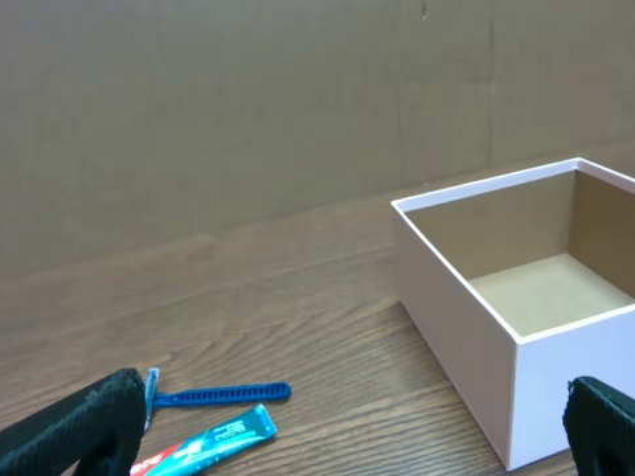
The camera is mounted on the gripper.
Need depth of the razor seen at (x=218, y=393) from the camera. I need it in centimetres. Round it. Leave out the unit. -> 33
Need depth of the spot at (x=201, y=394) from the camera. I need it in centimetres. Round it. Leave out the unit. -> 34
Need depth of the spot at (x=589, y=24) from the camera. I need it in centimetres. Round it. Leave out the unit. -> 58
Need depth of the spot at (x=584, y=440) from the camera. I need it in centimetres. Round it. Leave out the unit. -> 8
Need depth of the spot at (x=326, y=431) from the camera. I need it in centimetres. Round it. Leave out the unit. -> 29
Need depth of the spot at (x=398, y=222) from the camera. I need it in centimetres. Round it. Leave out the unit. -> 34
